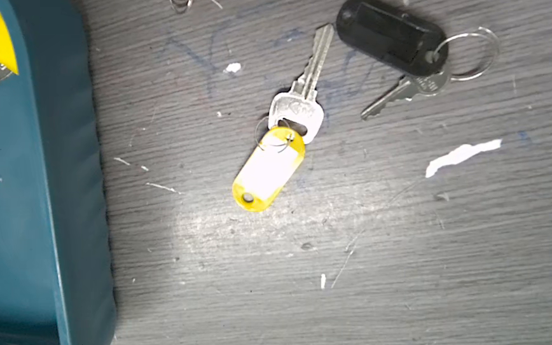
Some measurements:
Looking at the surface at [171, 323] and the surface at [311, 94], the one further back is the surface at [171, 323].
The z-distance from the camera to the surface at [306, 218] is 22.7cm.
In this image, the depth of the surface at [461, 105] is roughly 19.5cm.
The distance from the camera to the surface at [131, 286] is 26.2cm.
The surface at [311, 94] and the surface at [131, 286] sit about 15.7cm from each other.
